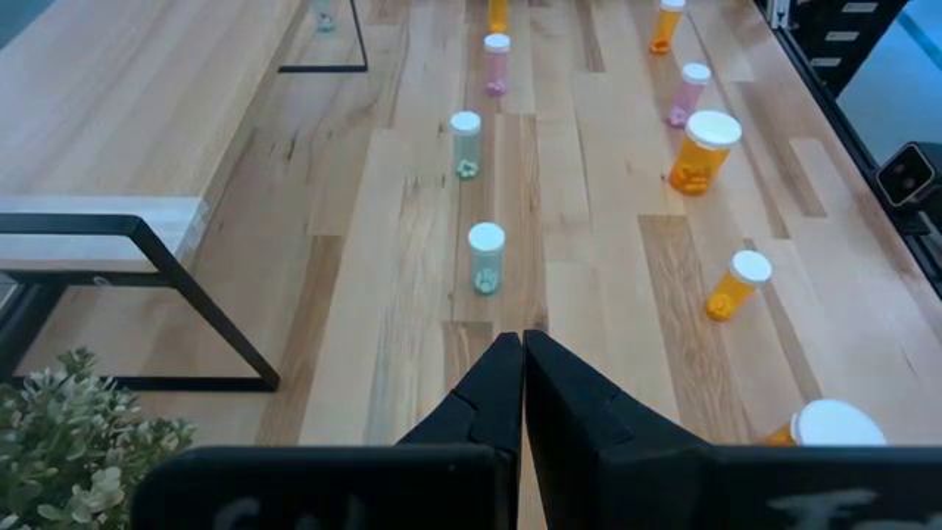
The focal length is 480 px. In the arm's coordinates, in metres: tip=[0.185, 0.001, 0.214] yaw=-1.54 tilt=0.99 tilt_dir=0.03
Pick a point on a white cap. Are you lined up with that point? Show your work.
White cap: at (829, 424)
Where the gripper would land, going straight down: (491, 524)
Error right in the image: about 0.189 m
Error up in the image: about 0.039 m
Image right, in the arm's axes = (cos(yaw), sin(yaw)) = (cos(-1.54), sin(-1.54)) = (0.031, -1.000)
Image up, in the arm's axes = (-sin(yaw), cos(yaw)) = (1.000, 0.031)
Move = error right * image right + error up * image up = 0.189 * (0.031, -1.000) + 0.039 * (1.000, 0.031) = (0.045, -0.188) m
Target = tip + move = (0.185, 0.001) + (0.045, -0.188) = (0.230, -0.187) m
Distance to move = sqrt(0.045^2 + (-0.188)^2) = 0.193 m
Lined up (within 0.02 m)? 0.193 >= 0.02, so no
